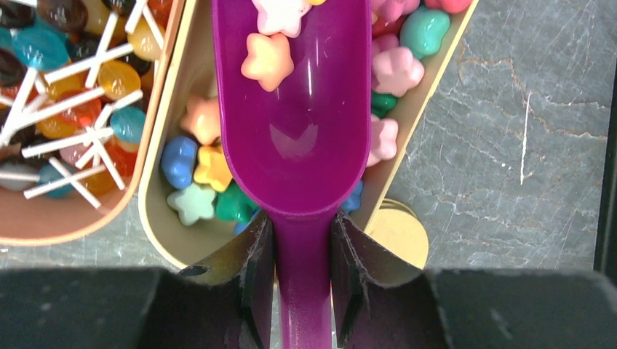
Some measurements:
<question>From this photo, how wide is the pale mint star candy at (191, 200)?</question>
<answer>~1.9 centimetres.</answer>
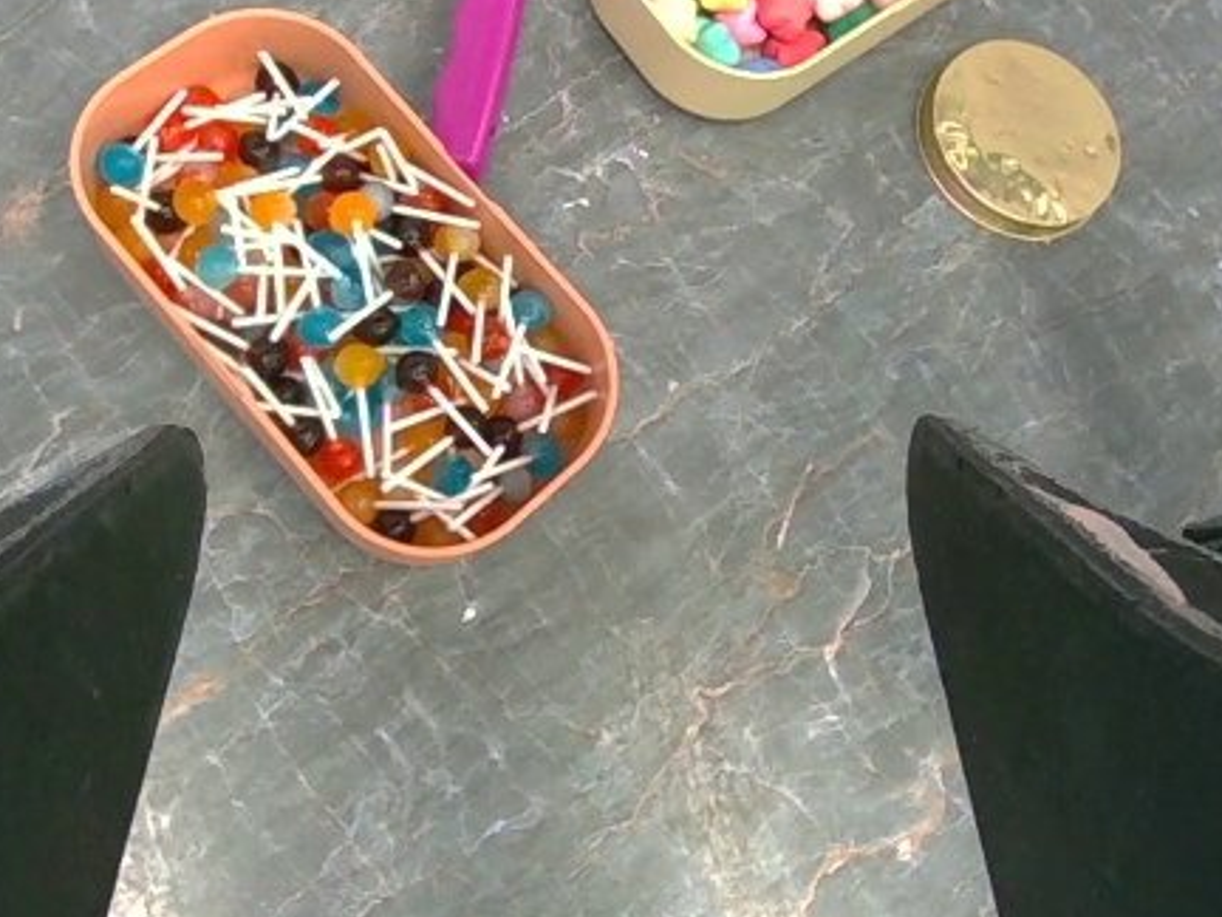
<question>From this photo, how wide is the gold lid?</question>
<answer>~8.2 centimetres.</answer>
